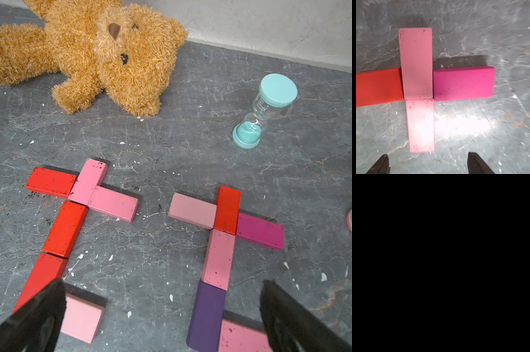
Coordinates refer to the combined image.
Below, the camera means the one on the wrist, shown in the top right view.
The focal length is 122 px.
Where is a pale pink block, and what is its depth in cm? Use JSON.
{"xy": [420, 124], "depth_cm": 13.0}
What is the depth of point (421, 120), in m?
0.13
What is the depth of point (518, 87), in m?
0.14
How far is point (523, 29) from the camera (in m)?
0.12
